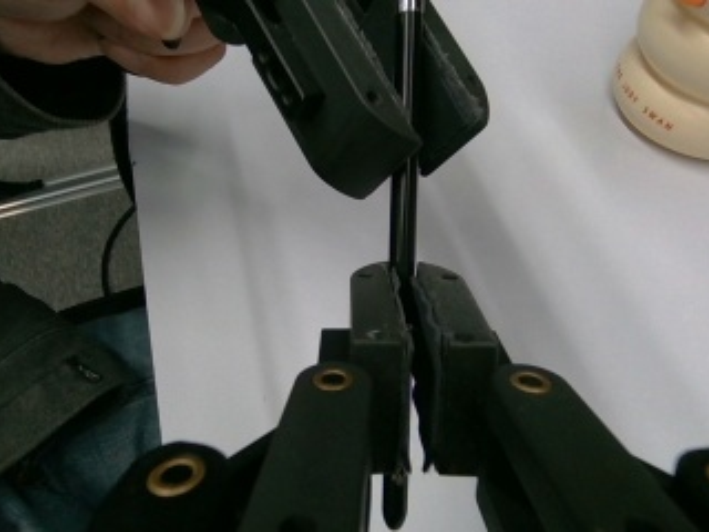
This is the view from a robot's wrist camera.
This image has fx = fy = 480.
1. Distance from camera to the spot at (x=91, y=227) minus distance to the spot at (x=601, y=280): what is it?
86.5 centimeters.
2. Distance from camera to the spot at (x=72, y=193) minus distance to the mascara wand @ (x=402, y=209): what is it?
105.2 centimeters.
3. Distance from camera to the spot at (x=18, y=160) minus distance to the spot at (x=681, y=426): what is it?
104.0 centimeters.
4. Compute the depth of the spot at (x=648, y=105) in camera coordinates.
24.7 centimeters.
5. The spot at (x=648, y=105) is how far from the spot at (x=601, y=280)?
10.0 centimeters.
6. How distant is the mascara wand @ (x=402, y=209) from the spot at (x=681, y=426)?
16.7 centimeters.
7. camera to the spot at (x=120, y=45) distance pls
17.9 centimeters.
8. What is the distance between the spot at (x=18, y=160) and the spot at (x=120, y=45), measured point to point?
131.7 centimeters.
